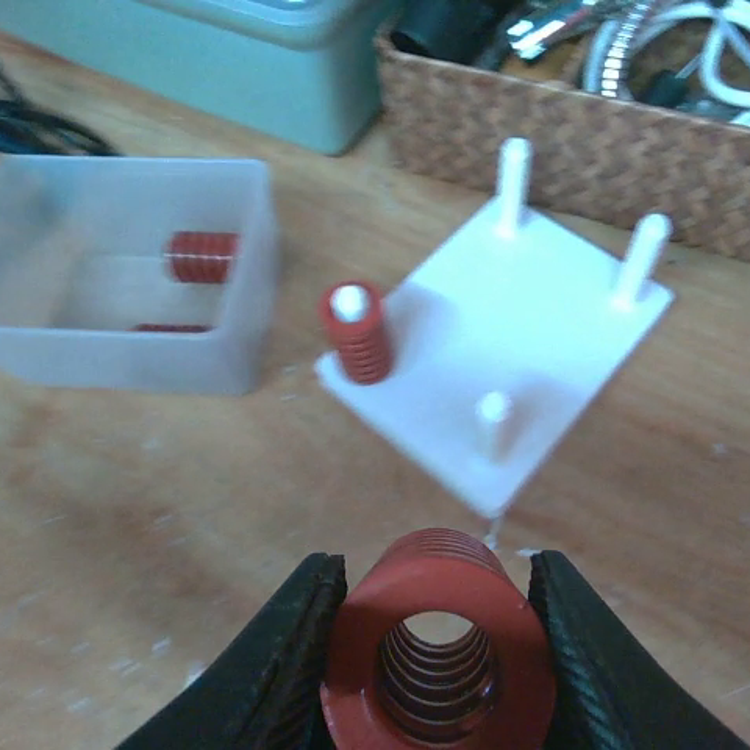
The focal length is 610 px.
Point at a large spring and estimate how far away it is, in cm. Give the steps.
Location: (399, 691)
Edges: (332, 639), (546, 639)
Size in the image = 546 - 332 = 214 px
Physical size: about 2.8 cm
Distance = focal length * physical size / size in the image = 610 * 2.8 / 214 = 8.0 cm
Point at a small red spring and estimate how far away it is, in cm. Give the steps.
Location: (197, 257)
Edges: (200, 283), (202, 232)
Size in the image = sqrt((202 - 200)^2 + (283 - 232)^2) = 51 px
Physical size: about 2.9 cm
Distance = focal length * physical size / size in the image = 610 * 2.9 / 51 = 34.7 cm
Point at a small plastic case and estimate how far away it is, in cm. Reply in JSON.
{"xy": [66, 289], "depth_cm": 36.1}
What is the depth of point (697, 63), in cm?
33.6
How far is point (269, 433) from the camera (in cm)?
31.5
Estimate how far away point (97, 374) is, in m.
0.31
